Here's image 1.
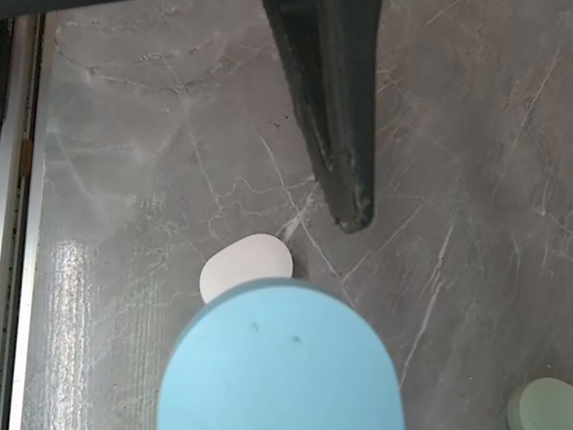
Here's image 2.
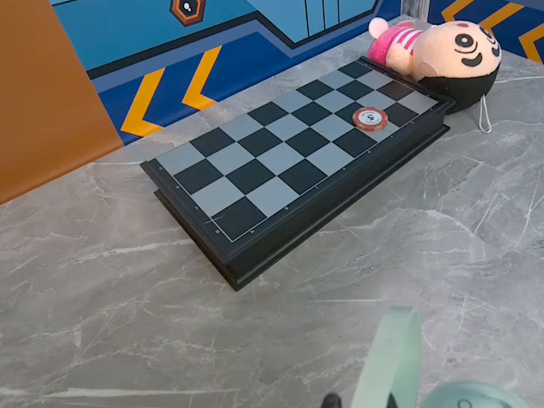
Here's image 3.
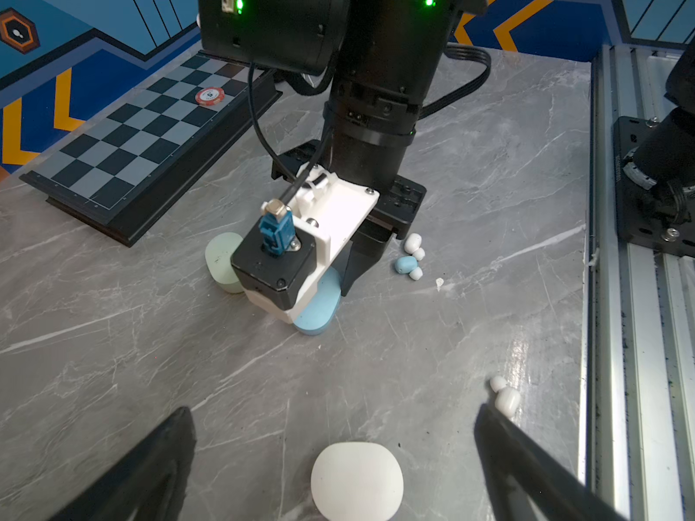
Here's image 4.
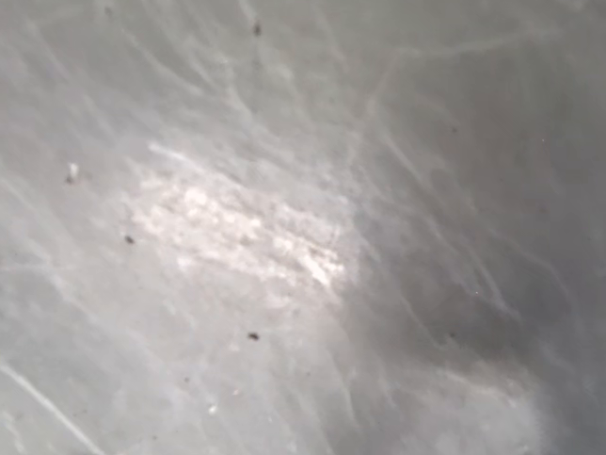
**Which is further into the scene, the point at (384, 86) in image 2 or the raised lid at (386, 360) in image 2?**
The point at (384, 86) in image 2.

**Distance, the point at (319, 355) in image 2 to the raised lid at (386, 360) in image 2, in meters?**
0.203 meters.

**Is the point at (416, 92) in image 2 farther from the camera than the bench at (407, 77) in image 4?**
Yep.

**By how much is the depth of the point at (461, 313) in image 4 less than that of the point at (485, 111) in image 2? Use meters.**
0.355 meters.

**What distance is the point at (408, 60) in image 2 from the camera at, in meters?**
0.446 meters.

